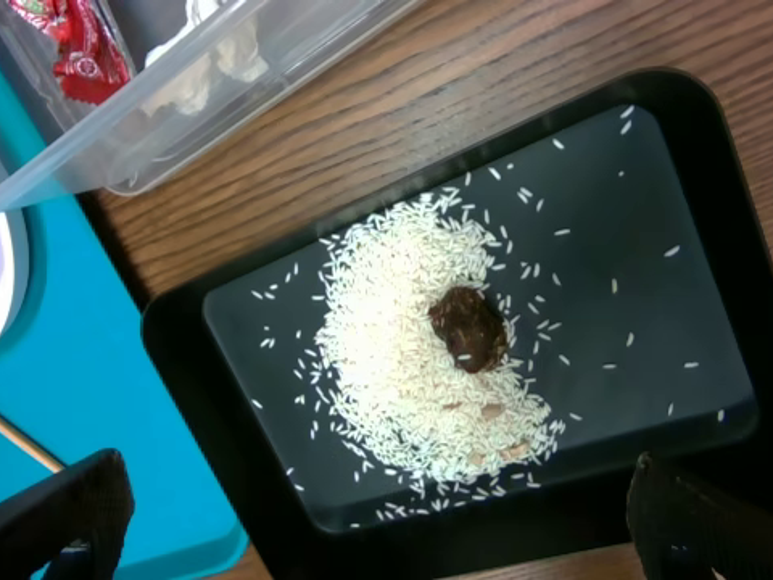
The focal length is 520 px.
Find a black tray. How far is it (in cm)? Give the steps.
Location: (644, 187)
Edges: (208, 460), (772, 272)
Span in pixels = √((772 - 208)² + (460 - 272)²) = 595 px
Actual span ≈ 27.0 cm
Depth = focal length · actual span / span in pixels = 520 · 27.0 / 595 = 23.6 cm
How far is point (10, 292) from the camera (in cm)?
30.4
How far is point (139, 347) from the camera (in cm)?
31.4
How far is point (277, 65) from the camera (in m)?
0.236
